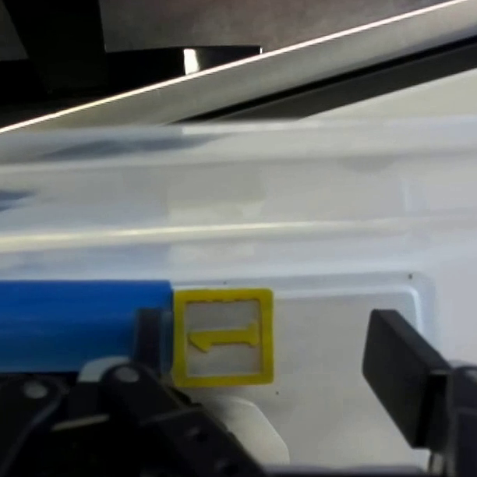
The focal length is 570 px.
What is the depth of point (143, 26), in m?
1.056
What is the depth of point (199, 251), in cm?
20.5
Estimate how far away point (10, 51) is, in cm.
104.7
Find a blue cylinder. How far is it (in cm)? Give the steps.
Location: (47, 324)
Endpoints: (70, 280), (70, 371)
Size in the image = 371 - 280 = 91 px
Physical size: about 2.8 cm
Distance from the camera = focal length * physical size / size in the image = 570 * 2.8 / 91 = 17.5 cm
